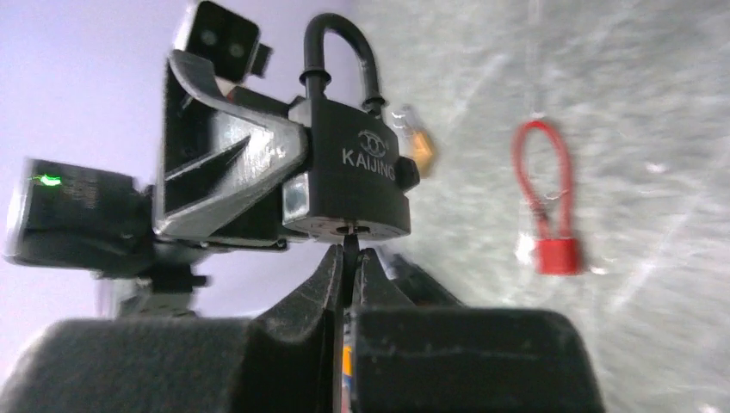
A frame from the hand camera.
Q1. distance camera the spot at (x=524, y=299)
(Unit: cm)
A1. Around 39 centimeters

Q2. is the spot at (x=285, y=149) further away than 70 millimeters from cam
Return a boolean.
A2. True

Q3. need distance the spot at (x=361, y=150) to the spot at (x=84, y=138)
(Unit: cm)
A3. Around 74 centimeters

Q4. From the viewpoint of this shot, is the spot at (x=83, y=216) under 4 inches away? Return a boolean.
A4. False

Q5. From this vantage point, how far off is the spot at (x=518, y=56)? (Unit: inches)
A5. Around 14 inches

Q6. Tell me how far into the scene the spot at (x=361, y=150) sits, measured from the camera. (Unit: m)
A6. Around 0.14 meters

